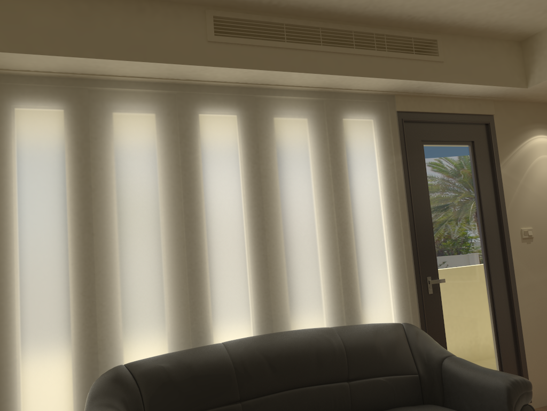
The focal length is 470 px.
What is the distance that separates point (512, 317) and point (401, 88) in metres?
2.10

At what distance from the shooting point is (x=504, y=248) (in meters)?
3.99

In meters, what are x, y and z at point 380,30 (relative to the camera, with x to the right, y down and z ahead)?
(0.77, -1.27, 3.43)

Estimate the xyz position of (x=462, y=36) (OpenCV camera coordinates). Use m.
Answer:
(1.49, -1.32, 3.72)

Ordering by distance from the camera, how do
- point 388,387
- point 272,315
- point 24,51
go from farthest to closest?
point 272,315 → point 388,387 → point 24,51

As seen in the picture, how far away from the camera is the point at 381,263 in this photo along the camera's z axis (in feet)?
11.6

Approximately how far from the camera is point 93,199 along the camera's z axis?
9.44ft

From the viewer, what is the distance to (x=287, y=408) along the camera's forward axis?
105 inches

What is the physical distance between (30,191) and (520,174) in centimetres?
384

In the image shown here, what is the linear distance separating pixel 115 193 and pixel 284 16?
5.28ft

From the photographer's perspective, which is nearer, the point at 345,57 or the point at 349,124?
the point at 345,57

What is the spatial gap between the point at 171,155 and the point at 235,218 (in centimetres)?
59

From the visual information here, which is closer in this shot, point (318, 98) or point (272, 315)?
point (272, 315)

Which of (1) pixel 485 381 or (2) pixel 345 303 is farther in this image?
(2) pixel 345 303

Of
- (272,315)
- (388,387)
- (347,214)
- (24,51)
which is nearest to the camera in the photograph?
(24,51)

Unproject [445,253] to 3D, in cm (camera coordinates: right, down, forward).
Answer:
(139, 39, 383)

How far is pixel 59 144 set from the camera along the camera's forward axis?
2850 mm

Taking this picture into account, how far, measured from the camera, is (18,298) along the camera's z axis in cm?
267

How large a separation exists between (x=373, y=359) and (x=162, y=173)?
5.80 feet

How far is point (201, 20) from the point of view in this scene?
2.97 m

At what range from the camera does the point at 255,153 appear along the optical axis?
3285mm

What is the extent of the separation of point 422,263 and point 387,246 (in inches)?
14.3

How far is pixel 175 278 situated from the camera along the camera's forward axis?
2.99 metres
